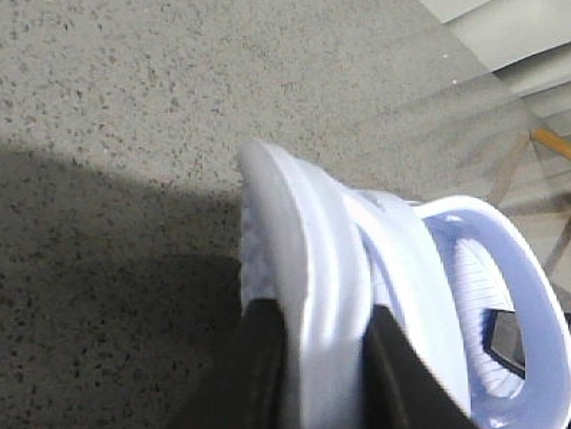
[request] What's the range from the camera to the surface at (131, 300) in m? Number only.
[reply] 0.252
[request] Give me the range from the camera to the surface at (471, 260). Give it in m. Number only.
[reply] 0.301
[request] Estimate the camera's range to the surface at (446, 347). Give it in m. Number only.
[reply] 0.167
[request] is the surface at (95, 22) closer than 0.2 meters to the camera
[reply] No.
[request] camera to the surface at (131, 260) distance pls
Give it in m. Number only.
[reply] 0.257
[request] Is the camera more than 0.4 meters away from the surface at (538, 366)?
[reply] No.
